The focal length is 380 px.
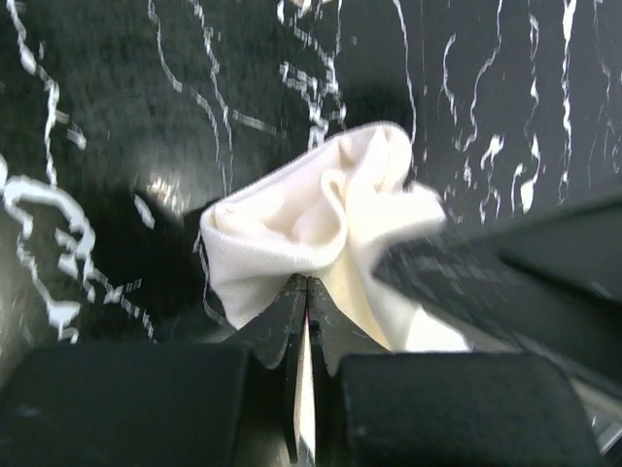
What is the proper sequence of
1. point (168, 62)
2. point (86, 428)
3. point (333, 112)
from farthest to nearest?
point (333, 112) → point (168, 62) → point (86, 428)

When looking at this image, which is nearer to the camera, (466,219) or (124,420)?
(124,420)

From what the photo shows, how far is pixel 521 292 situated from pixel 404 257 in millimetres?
34

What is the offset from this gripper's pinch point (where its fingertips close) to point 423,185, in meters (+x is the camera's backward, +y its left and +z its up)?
(-0.038, -0.057, 0.045)

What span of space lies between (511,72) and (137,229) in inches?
8.18

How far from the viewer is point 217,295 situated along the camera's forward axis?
0.465ft

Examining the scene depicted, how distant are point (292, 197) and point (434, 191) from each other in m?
0.09

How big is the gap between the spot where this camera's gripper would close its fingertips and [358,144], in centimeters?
6.0

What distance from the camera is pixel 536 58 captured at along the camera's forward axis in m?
0.22

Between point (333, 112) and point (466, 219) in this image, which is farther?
point (466, 219)

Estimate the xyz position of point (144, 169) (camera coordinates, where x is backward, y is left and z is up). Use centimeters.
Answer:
(-12.1, 5.4, 2.2)

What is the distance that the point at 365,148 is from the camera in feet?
0.48

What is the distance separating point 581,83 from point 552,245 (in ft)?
0.67

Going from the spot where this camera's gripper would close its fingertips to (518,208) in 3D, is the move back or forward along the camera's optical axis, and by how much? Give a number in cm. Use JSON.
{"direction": "forward", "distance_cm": 8.5}

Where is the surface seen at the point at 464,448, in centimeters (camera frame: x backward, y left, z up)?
(-2.9, -1.2, -1.6)

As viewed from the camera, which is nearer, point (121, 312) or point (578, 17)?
point (121, 312)

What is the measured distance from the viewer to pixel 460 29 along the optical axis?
182 millimetres

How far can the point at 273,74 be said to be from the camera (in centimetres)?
13.8

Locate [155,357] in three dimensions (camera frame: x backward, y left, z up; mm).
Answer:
(-35, 14, -11)

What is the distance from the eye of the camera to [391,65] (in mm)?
165

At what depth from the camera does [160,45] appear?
117mm

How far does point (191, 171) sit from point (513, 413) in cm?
11.9

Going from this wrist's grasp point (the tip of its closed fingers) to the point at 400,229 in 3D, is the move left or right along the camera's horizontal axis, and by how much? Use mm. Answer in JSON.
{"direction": "right", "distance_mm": 31}

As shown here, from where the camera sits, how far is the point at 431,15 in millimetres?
172

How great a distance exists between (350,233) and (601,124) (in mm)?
253

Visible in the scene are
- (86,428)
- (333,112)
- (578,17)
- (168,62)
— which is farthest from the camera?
(578,17)

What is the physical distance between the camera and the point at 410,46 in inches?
6.62
